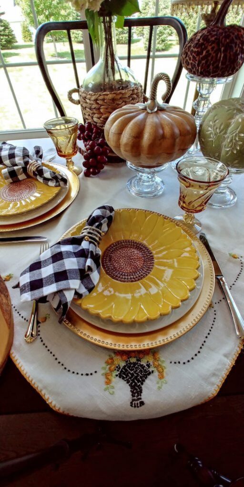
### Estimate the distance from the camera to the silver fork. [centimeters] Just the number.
59.2

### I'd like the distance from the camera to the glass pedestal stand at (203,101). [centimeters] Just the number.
98.3

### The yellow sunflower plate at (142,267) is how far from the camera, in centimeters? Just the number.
63.2

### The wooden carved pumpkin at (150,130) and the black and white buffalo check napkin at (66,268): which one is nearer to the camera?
black and white buffalo check napkin

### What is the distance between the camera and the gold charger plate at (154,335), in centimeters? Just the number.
54.2

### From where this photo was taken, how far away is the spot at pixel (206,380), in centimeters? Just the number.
52.2

